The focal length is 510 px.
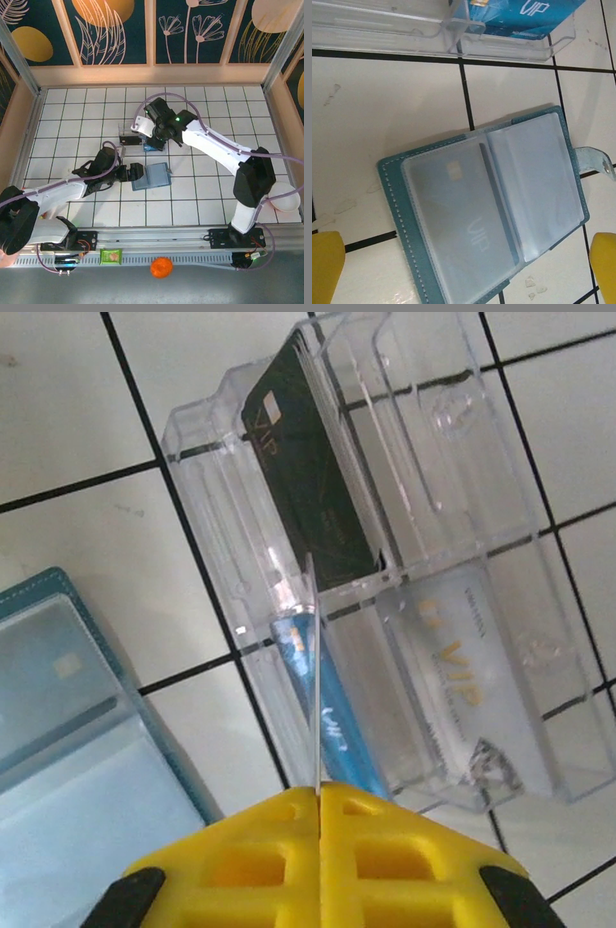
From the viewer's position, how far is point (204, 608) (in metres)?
0.24

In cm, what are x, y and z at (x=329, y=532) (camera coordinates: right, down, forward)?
(0.8, -3.5, 20.2)

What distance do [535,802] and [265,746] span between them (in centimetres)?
16.1

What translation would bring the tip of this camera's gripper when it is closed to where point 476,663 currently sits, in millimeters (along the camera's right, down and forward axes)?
(61, -19, 96)

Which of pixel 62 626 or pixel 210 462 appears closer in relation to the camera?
pixel 62 626

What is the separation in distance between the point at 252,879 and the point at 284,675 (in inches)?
7.17

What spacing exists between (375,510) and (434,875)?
0.14 m

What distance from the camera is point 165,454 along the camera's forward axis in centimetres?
24.2

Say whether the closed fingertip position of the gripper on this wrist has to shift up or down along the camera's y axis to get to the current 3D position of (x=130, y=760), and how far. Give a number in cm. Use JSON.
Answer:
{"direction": "down", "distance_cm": 2.8}

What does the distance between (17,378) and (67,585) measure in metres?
0.10

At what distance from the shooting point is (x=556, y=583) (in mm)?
296

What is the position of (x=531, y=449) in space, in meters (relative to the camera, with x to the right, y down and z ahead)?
(0.129, -0.099, 0.294)

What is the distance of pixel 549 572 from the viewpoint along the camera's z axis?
295mm

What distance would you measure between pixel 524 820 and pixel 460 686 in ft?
0.46

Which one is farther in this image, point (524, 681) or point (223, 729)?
point (223, 729)

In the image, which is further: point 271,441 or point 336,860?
point 271,441

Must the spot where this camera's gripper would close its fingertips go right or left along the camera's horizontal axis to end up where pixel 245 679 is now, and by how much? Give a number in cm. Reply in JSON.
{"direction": "left", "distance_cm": 3.2}

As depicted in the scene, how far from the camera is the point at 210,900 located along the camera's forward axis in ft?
0.19

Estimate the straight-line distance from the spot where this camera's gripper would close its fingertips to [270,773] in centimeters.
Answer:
16.4

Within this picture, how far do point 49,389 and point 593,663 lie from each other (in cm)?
32.4

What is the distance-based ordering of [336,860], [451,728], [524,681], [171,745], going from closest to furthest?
[336,860]
[524,681]
[451,728]
[171,745]

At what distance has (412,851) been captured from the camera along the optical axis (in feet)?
0.23

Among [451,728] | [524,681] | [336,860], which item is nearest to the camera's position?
[336,860]

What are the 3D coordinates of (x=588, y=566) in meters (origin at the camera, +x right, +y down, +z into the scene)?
(0.167, -0.032, 0.301)

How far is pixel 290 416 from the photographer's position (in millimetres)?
196

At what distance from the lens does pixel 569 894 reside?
0.29 m

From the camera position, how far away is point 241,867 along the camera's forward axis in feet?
0.23
